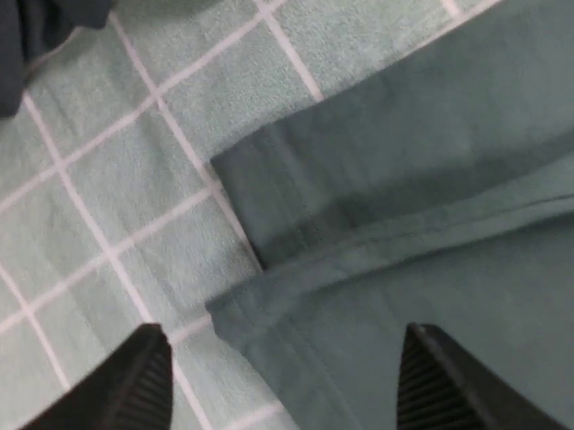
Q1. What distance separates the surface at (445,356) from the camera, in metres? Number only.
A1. 0.099

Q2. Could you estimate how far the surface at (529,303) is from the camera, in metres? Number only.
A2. 0.185

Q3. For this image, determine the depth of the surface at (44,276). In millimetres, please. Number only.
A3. 235

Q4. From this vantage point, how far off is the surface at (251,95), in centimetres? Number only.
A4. 20.6

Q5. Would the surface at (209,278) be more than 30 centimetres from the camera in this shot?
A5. no

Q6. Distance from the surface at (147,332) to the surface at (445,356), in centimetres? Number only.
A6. 5.1

